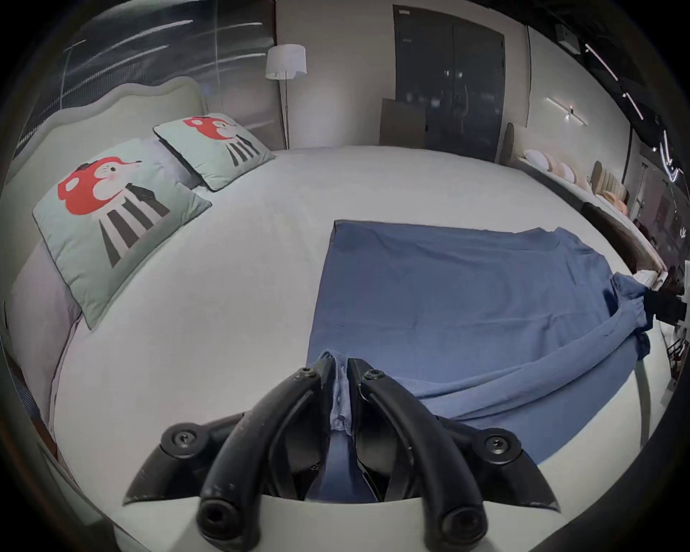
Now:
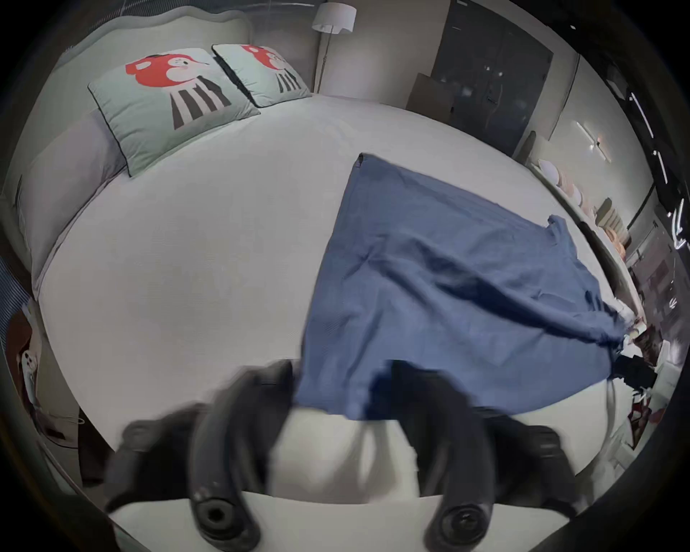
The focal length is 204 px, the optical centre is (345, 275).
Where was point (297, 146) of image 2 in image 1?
[232, 282]
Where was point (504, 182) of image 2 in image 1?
[514, 219]
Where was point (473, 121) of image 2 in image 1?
[449, 132]
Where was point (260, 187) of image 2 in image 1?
[190, 393]
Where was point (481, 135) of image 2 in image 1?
[460, 144]
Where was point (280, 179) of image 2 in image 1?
[209, 376]
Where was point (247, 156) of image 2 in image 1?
[177, 315]
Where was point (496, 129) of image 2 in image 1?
[473, 132]
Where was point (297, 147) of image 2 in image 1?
[232, 285]
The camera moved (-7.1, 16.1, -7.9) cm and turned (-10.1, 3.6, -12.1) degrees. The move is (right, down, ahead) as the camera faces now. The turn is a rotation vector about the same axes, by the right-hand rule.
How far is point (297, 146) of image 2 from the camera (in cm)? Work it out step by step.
Same point in image 1: (232, 282)
Lens distortion: too large to triangulate
Depth by eye ≈ 30.4 cm
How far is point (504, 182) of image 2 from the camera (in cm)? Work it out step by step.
Same point in image 1: (514, 219)
Lens distortion: too large to triangulate
Depth by eye ≈ 43.3 cm
